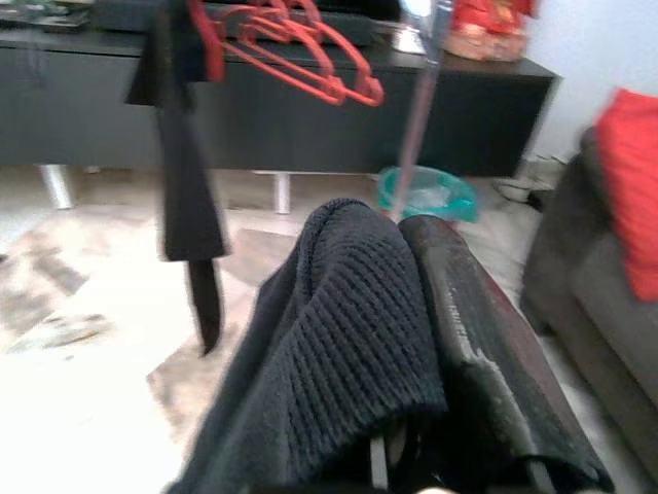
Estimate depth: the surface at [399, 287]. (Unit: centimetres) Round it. 6
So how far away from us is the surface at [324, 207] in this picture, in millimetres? 89
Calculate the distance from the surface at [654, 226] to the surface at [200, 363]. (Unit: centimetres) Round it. 95
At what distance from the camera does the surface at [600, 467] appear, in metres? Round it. 0.07
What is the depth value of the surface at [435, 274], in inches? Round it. 3
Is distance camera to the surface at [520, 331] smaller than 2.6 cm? No.
